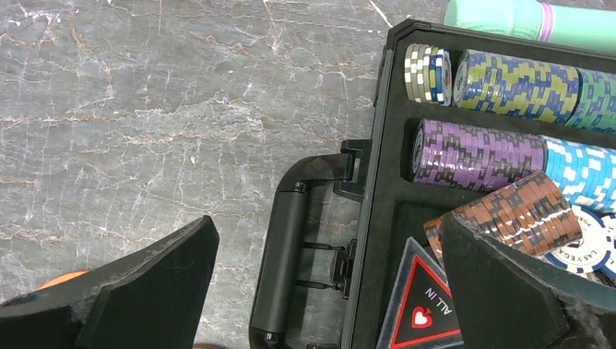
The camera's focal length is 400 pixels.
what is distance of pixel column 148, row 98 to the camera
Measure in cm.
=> 31.0 centimetres
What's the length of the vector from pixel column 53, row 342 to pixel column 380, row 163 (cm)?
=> 19.3 centimetres
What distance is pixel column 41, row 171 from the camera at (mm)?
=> 299 millimetres
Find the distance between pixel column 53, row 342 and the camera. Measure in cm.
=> 6.4 centimetres
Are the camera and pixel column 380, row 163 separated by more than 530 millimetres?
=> nope
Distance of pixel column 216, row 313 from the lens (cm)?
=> 26.7 centimetres
